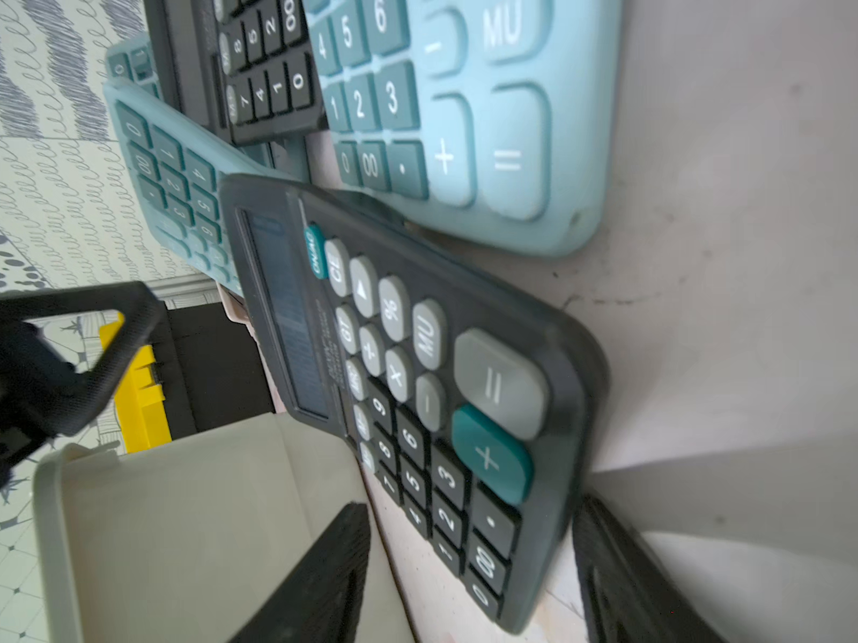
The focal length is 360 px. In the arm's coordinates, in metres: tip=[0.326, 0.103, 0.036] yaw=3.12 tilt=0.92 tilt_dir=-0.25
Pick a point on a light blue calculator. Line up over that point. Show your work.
Light blue calculator: at (467, 92)
Spot straight below the gripper: (483, 511)
Error right in the image ≈ -0.009 m
Error up in the image ≈ 0.096 m
Image right, in the arm's axes = (cos(yaw), sin(yaw)) = (cos(3.12), sin(3.12)) = (-1.000, 0.022)
Image up, in the arm's axes = (-sin(yaw), cos(yaw)) = (-0.022, -1.000)
Move = error right × image right + error up × image up = -0.009 × (-1.000, 0.022) + 0.096 × (-0.022, -1.000) = (0.007, -0.096) m
Target = tip + move = (0.326, 0.103) + (0.007, -0.096) = (0.333, 0.007) m
Distance to move = √(0.007² + (-0.096)²) = 0.096 m
Lined up before moving (within 0.02 m)? 0.096 ≥ 0.02, so no
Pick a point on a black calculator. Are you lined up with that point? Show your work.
Black calculator: at (421, 360)
Spot straight below the gripper: (483, 511)
Error right in the image ≈ -0.015 m
Error up in the image ≈ 0.039 m
Image right, in the arm's axes = (cos(yaw), sin(yaw)) = (cos(3.12), sin(3.12)) = (-1.000, 0.022)
Image up, in the arm's axes = (-sin(yaw), cos(yaw)) = (-0.022, -1.000)
Move = error right × image right + error up × image up = -0.015 × (-1.000, 0.022) + 0.039 × (-0.022, -1.000) = (0.014, -0.039) m
Target = tip + move = (0.326, 0.103) + (0.014, -0.039) = (0.340, 0.064) m
Distance to move = √(0.014² + (-0.039)²) = 0.041 m
Lined up (within 0.02 m)? 0.041 ≥ 0.02, so no
